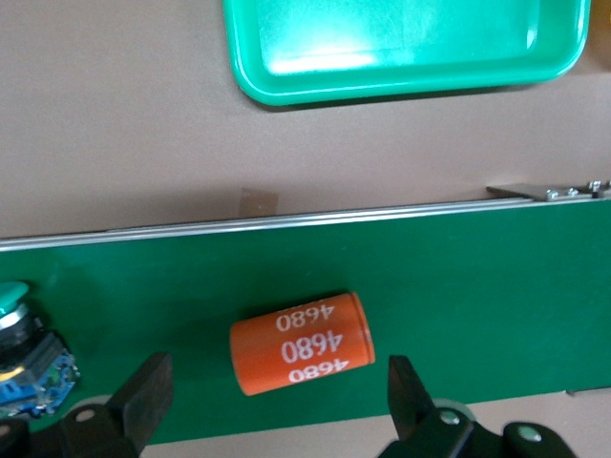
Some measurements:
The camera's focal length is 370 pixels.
1. Fingertips: closer than 440 mm to the green tray seen at (317, 50)?
yep
2. Where is the green-capped button vertically relative to where my hand is pointing, in the wrist camera image? (in millimeters)
19 mm up
3. How much farther forward along the gripper's pointing direction is the green-capped button than the fingertips? (in millimeters)
54 mm
4. Is the gripper to the left of the green-capped button in the image?
nope
